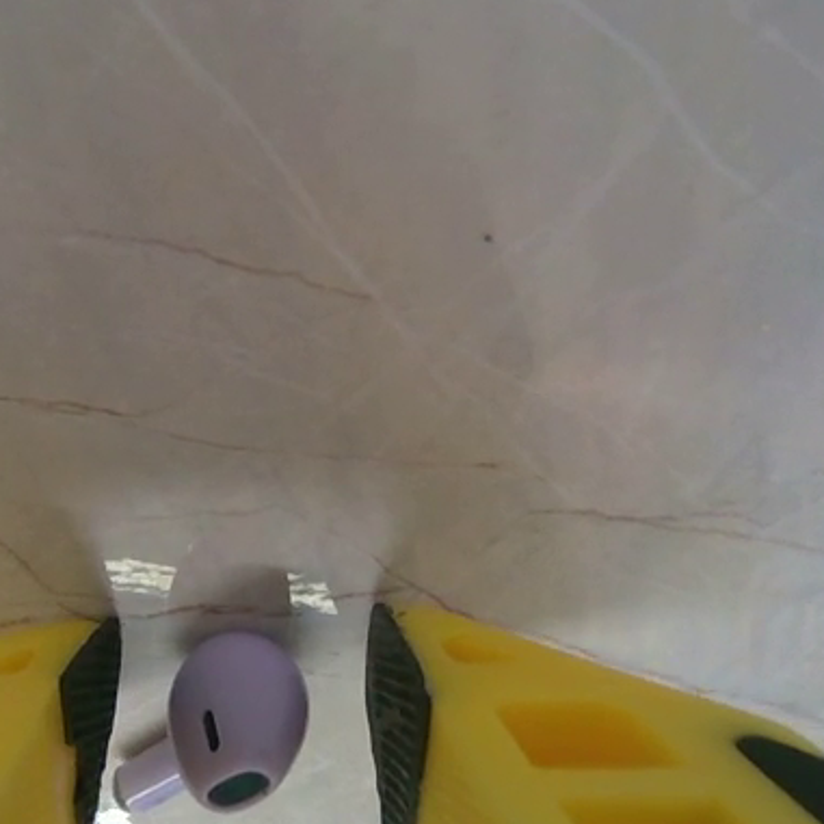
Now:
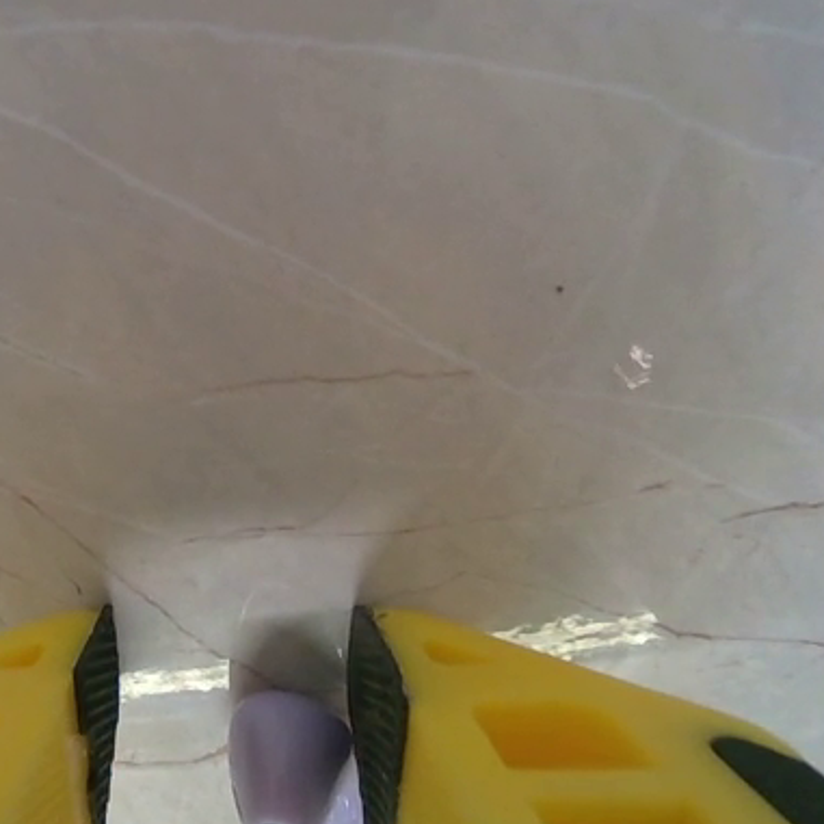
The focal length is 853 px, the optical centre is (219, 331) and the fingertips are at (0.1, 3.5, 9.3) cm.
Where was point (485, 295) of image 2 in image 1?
[417, 219]
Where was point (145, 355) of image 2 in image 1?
[25, 164]
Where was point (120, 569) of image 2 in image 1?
out of view
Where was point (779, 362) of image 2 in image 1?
[641, 374]
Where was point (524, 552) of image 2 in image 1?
[343, 498]
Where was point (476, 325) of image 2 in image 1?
[395, 249]
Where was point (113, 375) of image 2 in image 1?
out of view
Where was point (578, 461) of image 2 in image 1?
[431, 421]
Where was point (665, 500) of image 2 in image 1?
[491, 480]
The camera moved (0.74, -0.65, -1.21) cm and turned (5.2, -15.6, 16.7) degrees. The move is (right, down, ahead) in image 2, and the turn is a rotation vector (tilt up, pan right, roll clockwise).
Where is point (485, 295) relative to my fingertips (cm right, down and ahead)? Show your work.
In image 1: (417, 219)
Lens distortion: small
Without the rotation = (417, 219) rotated by (-5.2, 15.6, -16.7) degrees = (643, 196)
Shift in x = 643 - 485 = 158 px
Pixels from centre = 643 - 219 = 424 px
Depth = (focal length · move right - pixels from centre · move ahead) / shift = (853 · 0.74 - 424 · (-1.21)) / 158 = (631.22 - (-513.04)) / 158 = 1144.26 / 158 = 7.2 cm
Right of the camera = (x - centre x) · depth / focal length = (485 - 219) · 7.2 / 853 = 2.2 cm
Down from the camera = (y - centre y) · depth / focal length = (295 - 331) · 7.2 / 853 = -0.3 cm
Offset = (right, down, depth) - fingertips = (2.2, -0.3, 7.2) - (0.1, 3.5, 9.3) = (2.1, -3.8, -2.1) cm
Between the fingers? no
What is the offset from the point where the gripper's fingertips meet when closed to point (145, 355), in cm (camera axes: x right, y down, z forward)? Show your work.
In image 1: (25, 164)
Lens distortion: small
Without the rotation = (25, 164) rotated by (-5.2, 15.6, -16.7) degrees = (231, 273)
Shift in x = 231 - 145 = 86 px
Pixels from centre = 231 - 219 = 12 px
Depth = (focal length · move right - pixels from centre · move ahead) / shift = (853 · 0.74 - 12 · (-1.21)) / 86 = (631.22 - (-14.52)) / 86 = 645.74 / 86 = 7.5 cm
Right of the camera = (x - centre x) · depth / focal length = (145 - 219) · 7.5 / 853 = -0.7 cm
Down from the camera = (y - centre y) · depth / focal length = (355 - 331) · 7.5 / 853 = 0.2 cm
Offset = (right, down, depth) - fingertips = (-0.7, 0.2, 7.5) - (0.1, 3.5, 9.3) = (-0.8, -3.3, -1.8) cm
Between the fingers? no
